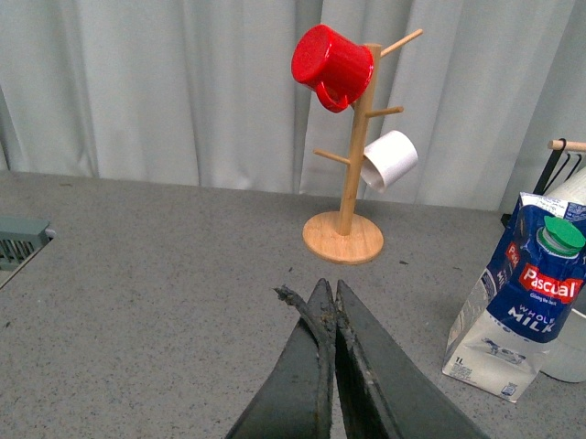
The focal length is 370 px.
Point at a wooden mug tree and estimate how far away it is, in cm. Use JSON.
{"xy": [341, 237], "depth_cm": 58.5}
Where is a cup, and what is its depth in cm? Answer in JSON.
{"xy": [391, 155], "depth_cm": 51.1}
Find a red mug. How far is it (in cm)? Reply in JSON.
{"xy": [330, 64], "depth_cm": 39.5}
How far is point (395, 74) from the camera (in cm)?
57.5
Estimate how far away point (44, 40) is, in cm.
60.2
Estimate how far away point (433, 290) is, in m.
0.512
